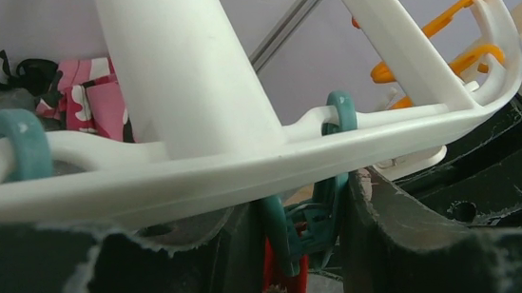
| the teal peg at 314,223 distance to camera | 0.112 meters |
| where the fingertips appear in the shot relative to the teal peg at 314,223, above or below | above |
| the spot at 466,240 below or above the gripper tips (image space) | below |
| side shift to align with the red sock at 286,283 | 0.004 meters to the left |
